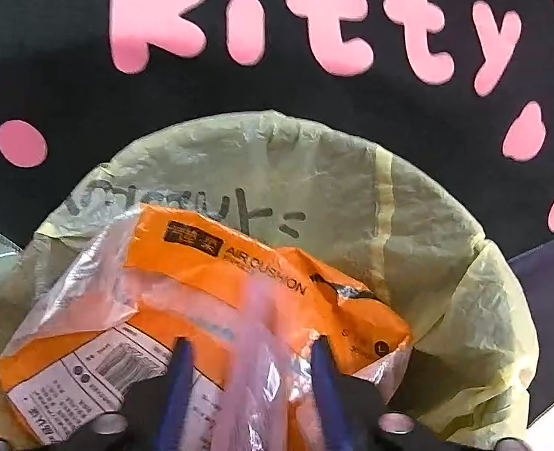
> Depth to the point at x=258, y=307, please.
About 15.4 cm
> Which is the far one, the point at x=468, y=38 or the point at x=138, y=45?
The point at x=468, y=38
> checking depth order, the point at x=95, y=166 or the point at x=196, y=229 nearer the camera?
The point at x=196, y=229
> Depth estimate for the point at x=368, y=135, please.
About 24.6 cm
